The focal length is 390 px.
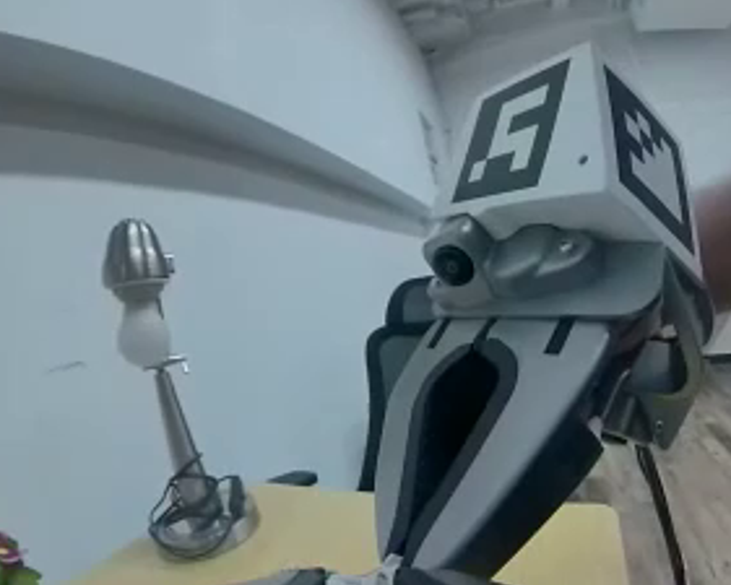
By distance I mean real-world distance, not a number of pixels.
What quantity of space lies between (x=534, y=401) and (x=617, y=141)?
82 mm

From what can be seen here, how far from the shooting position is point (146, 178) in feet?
2.755

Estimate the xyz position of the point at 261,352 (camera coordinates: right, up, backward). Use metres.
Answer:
(-0.297, -0.166, -1.089)

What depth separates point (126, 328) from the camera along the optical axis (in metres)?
0.314

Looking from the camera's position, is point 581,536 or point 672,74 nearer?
point 581,536

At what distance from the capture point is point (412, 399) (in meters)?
0.155

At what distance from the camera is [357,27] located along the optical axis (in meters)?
2.006

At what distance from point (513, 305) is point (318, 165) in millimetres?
1451

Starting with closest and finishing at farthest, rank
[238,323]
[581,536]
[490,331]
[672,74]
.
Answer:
[490,331] → [581,536] → [238,323] → [672,74]

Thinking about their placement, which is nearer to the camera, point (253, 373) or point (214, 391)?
point (214, 391)

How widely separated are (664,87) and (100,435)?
14.704 feet

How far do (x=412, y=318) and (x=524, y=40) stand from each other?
12.193 feet

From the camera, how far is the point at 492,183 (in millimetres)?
142

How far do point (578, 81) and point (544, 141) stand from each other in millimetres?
23

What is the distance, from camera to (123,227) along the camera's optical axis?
1.053 ft

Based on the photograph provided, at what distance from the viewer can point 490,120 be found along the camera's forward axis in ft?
0.519

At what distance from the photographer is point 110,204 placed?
2.434 ft

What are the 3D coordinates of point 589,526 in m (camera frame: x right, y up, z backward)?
(0.243, -0.240, -0.337)

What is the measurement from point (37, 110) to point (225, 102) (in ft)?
1.355

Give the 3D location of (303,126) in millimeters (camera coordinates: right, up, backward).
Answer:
(-194, 534, -1237)

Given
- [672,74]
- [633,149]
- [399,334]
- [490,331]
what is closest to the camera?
[633,149]

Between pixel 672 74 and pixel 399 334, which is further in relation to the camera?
pixel 672 74

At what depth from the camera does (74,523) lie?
1.650ft
